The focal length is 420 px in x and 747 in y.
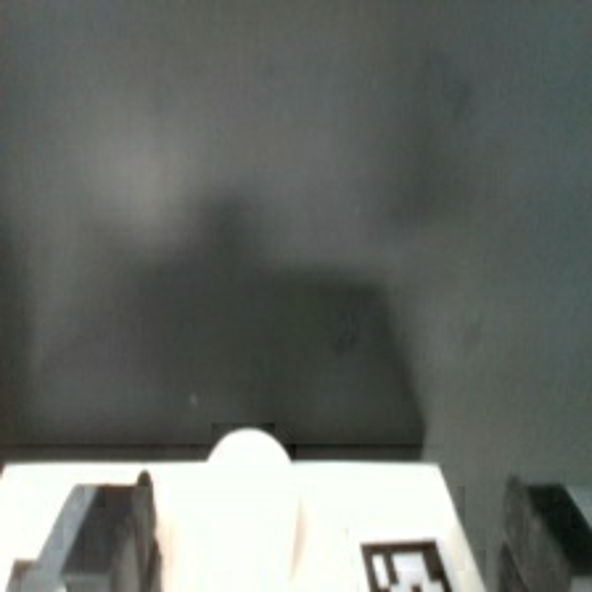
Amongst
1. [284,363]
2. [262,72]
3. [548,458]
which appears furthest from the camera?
[548,458]

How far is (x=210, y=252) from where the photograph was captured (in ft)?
0.323

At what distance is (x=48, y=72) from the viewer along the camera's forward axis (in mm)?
83

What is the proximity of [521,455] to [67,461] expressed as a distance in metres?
0.132

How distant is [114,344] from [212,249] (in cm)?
2.7

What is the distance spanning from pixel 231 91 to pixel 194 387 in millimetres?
44

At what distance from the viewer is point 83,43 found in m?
0.083

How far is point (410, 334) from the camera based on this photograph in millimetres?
114

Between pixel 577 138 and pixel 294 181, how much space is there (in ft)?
0.237

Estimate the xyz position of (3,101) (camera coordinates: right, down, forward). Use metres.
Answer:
(-0.059, -0.021, 0.083)

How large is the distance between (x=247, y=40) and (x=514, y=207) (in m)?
0.072

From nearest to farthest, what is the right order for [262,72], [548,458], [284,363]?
1. [262,72]
2. [284,363]
3. [548,458]

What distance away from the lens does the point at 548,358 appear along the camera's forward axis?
0.123 metres

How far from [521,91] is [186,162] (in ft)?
0.260

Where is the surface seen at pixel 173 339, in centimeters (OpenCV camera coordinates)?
(-3.1, 0.7, 10.3)

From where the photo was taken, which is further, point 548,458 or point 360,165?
point 548,458

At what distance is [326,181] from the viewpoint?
0.098m

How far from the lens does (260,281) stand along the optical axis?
0.336 feet

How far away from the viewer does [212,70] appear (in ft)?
0.289

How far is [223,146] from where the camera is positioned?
0.093 meters

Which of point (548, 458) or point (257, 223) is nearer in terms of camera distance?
point (257, 223)

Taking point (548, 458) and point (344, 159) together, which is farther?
point (548, 458)

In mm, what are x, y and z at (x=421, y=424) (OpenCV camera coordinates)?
(36, 22, 123)
